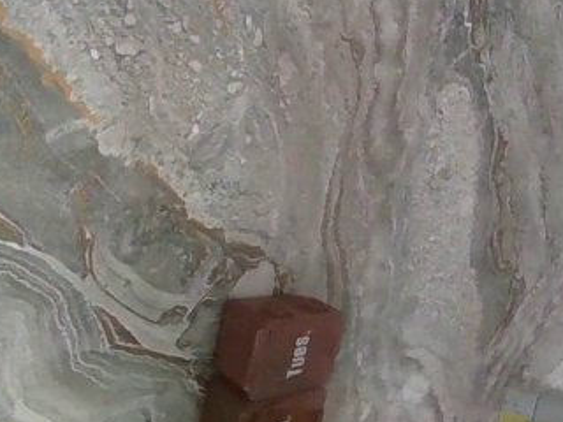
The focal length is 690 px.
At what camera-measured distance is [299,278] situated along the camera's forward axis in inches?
10.15

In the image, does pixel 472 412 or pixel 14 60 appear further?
pixel 472 412

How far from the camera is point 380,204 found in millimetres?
278

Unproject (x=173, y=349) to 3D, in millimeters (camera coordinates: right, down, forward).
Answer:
(-34, 44, 226)

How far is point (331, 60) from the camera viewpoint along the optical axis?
23.7 centimetres

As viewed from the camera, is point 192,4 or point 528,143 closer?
point 192,4

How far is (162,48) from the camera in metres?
0.193

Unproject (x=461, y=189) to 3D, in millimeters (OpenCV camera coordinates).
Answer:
(84, -10, 316)

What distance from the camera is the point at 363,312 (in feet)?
0.954

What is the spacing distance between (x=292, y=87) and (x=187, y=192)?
51 mm

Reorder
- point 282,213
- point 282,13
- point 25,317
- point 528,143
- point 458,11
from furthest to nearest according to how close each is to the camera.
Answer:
1. point 528,143
2. point 458,11
3. point 282,213
4. point 282,13
5. point 25,317

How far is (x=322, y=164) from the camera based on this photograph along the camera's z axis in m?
0.249

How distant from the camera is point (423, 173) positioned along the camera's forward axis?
0.959 ft

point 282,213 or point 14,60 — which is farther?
point 282,213

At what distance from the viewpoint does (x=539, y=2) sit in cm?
31.7

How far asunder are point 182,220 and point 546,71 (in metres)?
0.219

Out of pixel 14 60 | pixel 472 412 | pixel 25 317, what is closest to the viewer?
pixel 14 60

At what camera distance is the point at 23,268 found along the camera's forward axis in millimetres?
184

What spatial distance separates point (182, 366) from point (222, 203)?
0.183ft

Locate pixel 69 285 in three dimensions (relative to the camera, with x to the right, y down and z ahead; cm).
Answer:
(-5.8, 2.0, 19.5)

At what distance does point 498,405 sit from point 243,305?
0.245 m

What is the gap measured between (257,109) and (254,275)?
58 mm

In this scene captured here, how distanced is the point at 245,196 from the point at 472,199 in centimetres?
14.0
